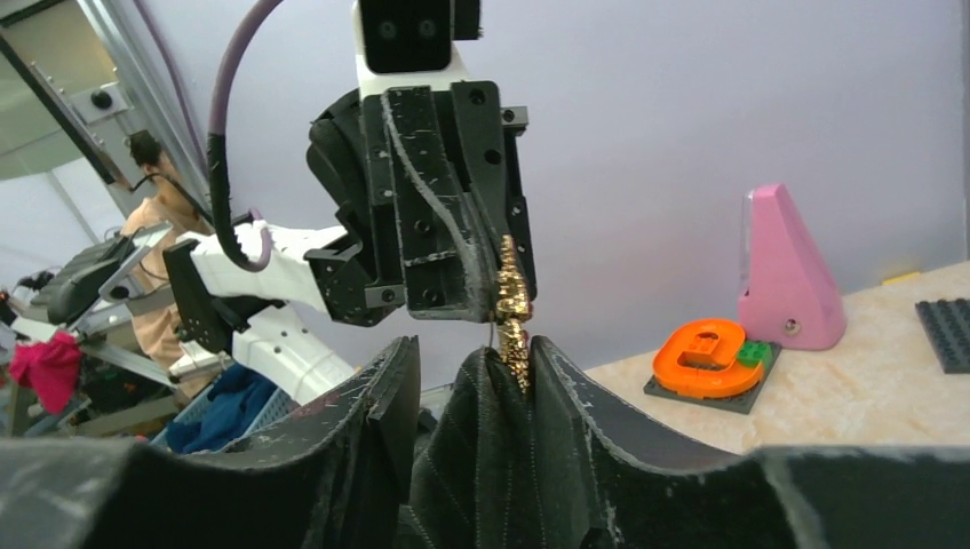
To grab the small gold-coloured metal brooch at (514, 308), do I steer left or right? Right.
